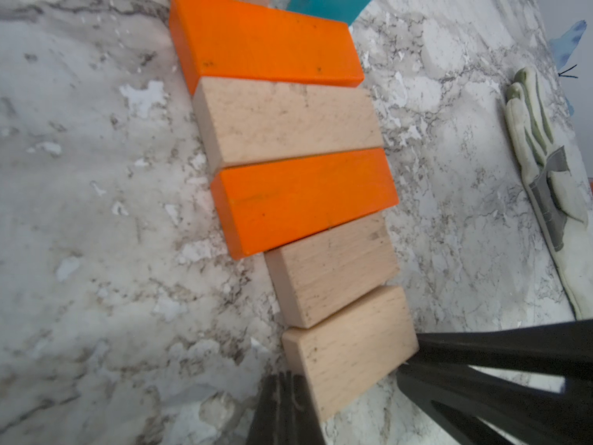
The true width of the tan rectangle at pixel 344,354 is 0.032 metres.
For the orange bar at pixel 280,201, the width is 0.029 metres.
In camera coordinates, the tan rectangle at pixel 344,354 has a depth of 0.100 metres.
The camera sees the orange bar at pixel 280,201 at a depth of 0.097 metres.
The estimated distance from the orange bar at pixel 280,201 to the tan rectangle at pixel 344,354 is 0.060 metres.
